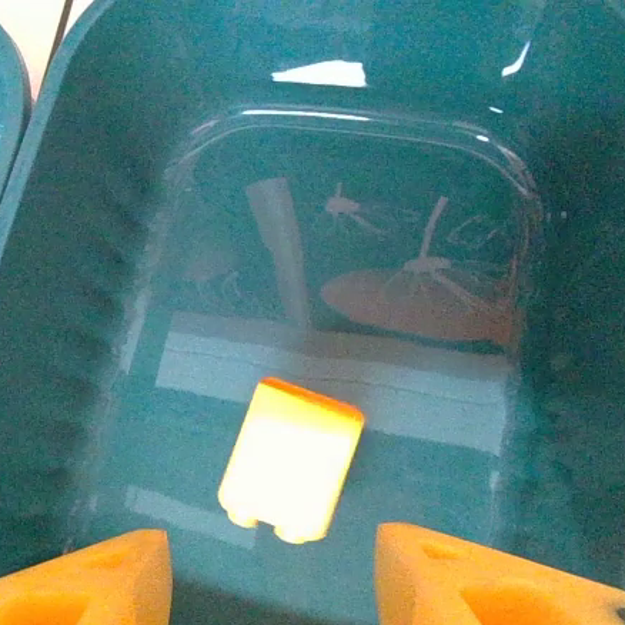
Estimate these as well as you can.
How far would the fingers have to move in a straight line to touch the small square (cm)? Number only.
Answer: 7.5
